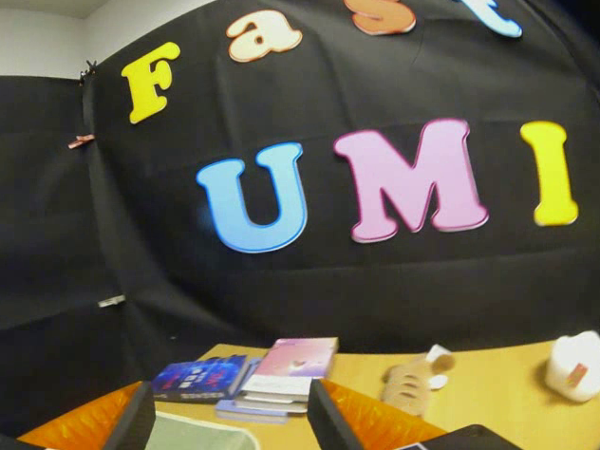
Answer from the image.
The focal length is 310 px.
Q1. Guess how far the tan plush toy near 412,380 is from the lens. A rough figure will do.
A1. Approximately 549mm.

Q2. how far away is point 84,154 from the camera in this shot
A rough figure will do.
A2. Approximately 1154mm.

Q3. From the camera's point of view, is point 404,271 more than 1700mm away? Return a boolean.
A3. False

Q4. In this picture, how far from the camera is point 235,51? A rough figure will do.
A4. Approximately 863mm.

Q5. Tell me which of point 362,161 and point 66,118 is more distant from the lens.
A5. Point 66,118.

Q6. If I drew a straight line from point 404,271 to the tan plush toy near 412,380, how long would it be? A rough figure will do.
A6. Approximately 339mm.

Q7. Between point 235,297 and point 94,229, how far is it? A rough figure will do.
A7. Approximately 700mm.

Q8. Point 94,229: more than 500mm from the lens or not? Return a boolean.
A8. True

